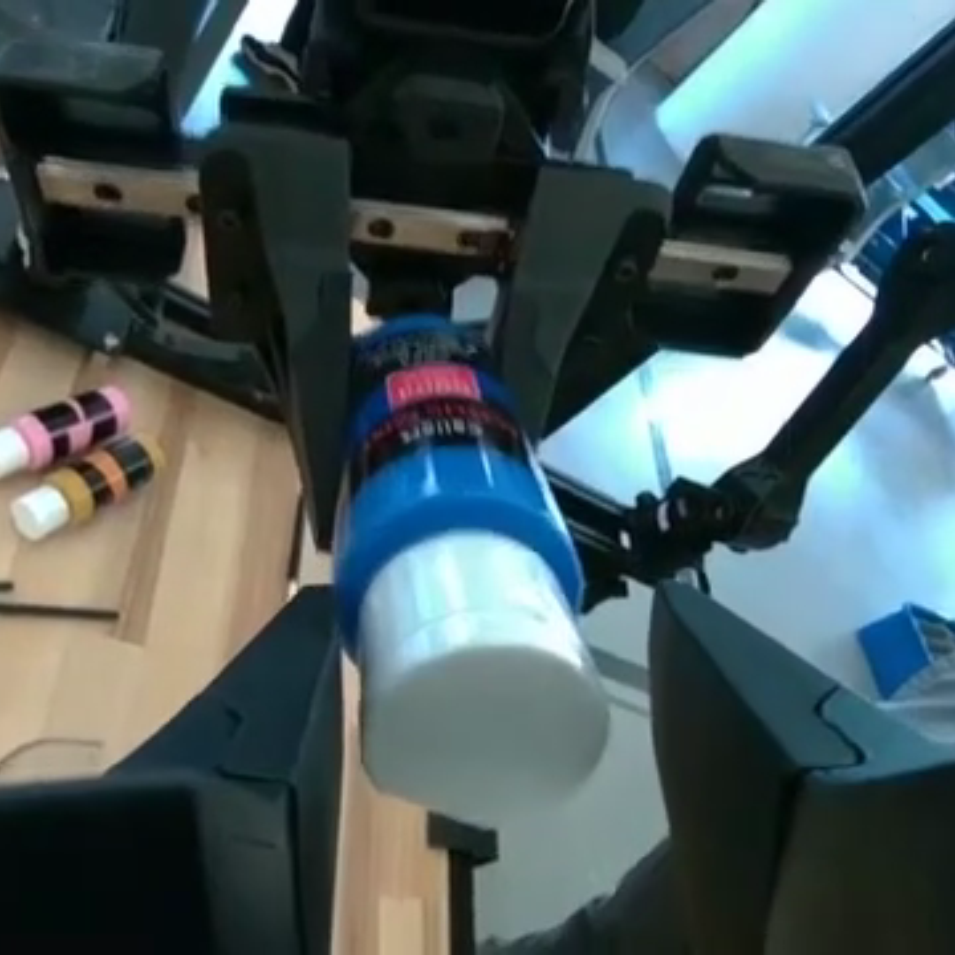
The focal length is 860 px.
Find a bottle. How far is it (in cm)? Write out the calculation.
Pixel: (460, 584)
Edges: (335, 589), (571, 548)
Apparent size = sqrt((571 - 335)^2 + (589 - 548)^2) = 240 px
Physical size: about 2.8 cm
Depth = focal length * physical size / apparent size = 860 * 2.8 / 240 = 10.0 cm
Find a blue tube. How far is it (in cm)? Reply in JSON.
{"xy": [441, 476], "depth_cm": 10.7}
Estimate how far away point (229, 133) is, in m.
0.16
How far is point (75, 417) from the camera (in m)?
0.54
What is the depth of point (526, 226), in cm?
17.1
